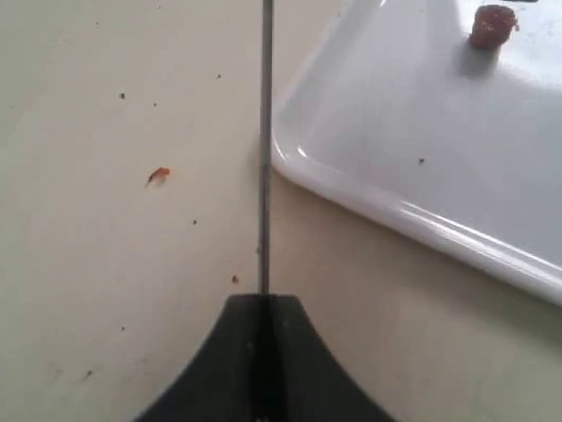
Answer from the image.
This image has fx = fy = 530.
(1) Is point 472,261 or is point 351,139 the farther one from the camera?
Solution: point 351,139
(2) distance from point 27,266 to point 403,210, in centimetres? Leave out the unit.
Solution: 17.5
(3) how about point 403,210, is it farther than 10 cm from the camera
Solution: yes
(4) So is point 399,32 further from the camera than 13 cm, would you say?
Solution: yes
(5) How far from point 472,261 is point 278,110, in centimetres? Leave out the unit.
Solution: 11.5
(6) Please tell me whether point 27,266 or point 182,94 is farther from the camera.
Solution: point 182,94
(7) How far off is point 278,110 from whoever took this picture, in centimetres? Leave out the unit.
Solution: 26.4
